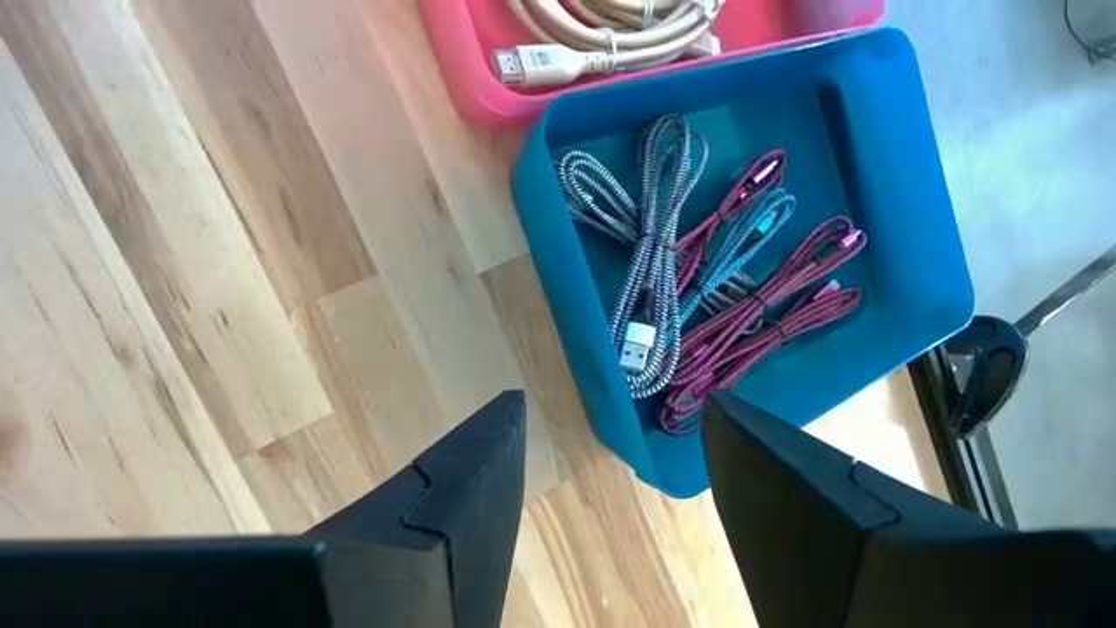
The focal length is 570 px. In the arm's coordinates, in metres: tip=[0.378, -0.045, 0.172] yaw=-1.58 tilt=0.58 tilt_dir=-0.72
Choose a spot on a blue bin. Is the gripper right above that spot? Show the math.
Blue bin: at (823, 102)
Going straight down, the gripper lands at: (443, 375)
Gap right in the picture ≈ 0.252 m
Gap up in the picture ≈ 0.182 m
Picture right, in the arm's axes = (cos(yaw), sin(yaw)) = (cos(-1.58), sin(-1.58)) = (-0.009, -1.000)
Picture up, in the arm's axes = (-sin(yaw), cos(yaw)) = (1.000, -0.009)
Move = gap right × picture right + gap up × picture up = 0.252 × (-0.009, -1.000) + 0.182 × (1.000, -0.009) = (0.180, -0.254) m
Target = tip + move = (0.378, -0.045) + (0.180, -0.254) = (0.558, -0.299) m
Length of the move = √(0.180² + (-0.254)²) = 0.311 m
Lined up (within 0.02 m)? 0.311 ≥ 0.02, so no
